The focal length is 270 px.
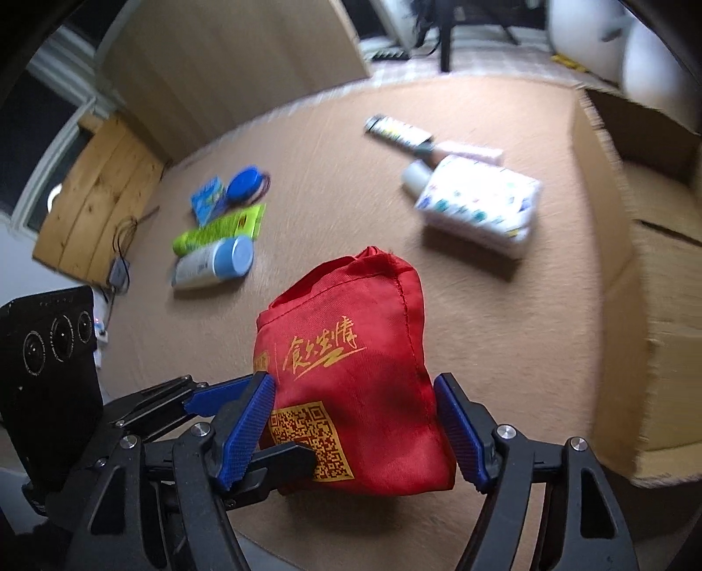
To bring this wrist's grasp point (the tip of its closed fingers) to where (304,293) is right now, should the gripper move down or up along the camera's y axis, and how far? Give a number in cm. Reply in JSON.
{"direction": "up", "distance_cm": 4.2}

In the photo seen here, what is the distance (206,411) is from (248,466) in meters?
0.07

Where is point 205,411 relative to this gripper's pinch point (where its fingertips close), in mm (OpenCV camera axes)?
(-87, 26, 4)

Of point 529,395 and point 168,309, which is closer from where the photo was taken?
point 529,395

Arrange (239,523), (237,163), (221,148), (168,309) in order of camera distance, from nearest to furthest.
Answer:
(239,523), (168,309), (237,163), (221,148)

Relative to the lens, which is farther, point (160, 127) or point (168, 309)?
point (160, 127)

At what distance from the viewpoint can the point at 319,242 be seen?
0.23 metres

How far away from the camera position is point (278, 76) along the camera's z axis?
314 millimetres

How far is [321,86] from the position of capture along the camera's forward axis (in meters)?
0.33

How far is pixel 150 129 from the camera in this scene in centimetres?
42.7

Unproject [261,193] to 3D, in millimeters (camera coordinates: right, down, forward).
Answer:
(-108, -131, 291)

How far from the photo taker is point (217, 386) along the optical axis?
0.14 metres

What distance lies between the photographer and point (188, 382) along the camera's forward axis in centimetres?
14.8

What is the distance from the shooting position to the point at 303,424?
10.6 centimetres

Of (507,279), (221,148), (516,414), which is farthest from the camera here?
(221,148)

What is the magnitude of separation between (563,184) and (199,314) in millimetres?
379

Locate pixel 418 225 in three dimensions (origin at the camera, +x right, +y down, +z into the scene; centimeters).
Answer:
(4.9, -6.0, 19.4)

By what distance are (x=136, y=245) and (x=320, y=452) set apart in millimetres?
652

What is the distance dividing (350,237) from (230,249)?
11.6cm

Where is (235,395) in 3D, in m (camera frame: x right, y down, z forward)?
(-0.067, 0.052, 0.140)

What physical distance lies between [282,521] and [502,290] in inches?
9.50

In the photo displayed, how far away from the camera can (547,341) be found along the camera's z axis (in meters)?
0.13

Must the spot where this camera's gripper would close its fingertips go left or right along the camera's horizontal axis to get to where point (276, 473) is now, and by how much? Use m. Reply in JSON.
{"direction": "left", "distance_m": 0.029}

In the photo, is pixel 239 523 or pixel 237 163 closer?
pixel 239 523

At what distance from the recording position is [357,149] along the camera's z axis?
24.7cm

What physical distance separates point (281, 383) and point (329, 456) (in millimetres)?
39

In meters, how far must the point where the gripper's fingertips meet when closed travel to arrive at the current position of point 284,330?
0.04
